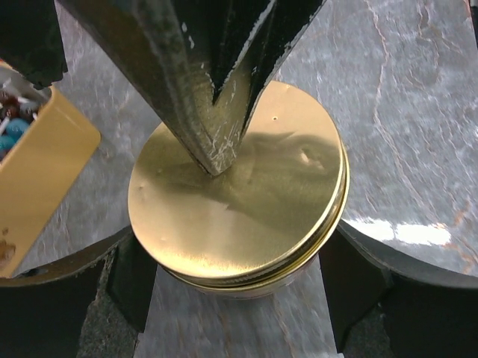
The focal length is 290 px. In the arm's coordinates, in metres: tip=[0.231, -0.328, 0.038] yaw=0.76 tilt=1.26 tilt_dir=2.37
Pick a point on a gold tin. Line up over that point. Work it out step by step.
Gold tin: pixel (234, 234)
Going straight down, the gripper lands at: (240, 216)
Error right in the picture ≈ 0.005 m, after correcting for the viewing angle (in raw pixels, the point is left of the landing spot)
Error up in the picture ≈ -0.020 m
Picture right, in the arm's axes = (cos(yaw), sin(yaw)) = (cos(0.76), sin(0.76)) = (0.725, 0.689)
Picture up, in the arm's axes = (-sin(yaw), cos(yaw)) = (-0.689, 0.725)
Move = error right × picture right + error up × picture up = 0.005 × (0.725, 0.689) + (-0.020) × (-0.689, 0.725) = (0.017, -0.011) m
Goal = tip + move = (0.231, -0.328) + (0.017, -0.011) = (0.248, -0.339) m
Distance to move = √(0.017² + (-0.011)²) = 0.02025 m
Already lined up (within 0.02 m)? 0.02025 ≥ 0.02, so no
